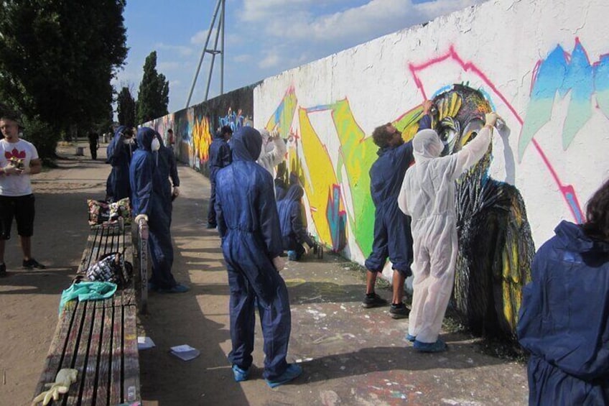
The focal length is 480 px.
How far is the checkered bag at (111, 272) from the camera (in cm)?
367.0
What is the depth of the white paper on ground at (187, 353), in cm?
380.5
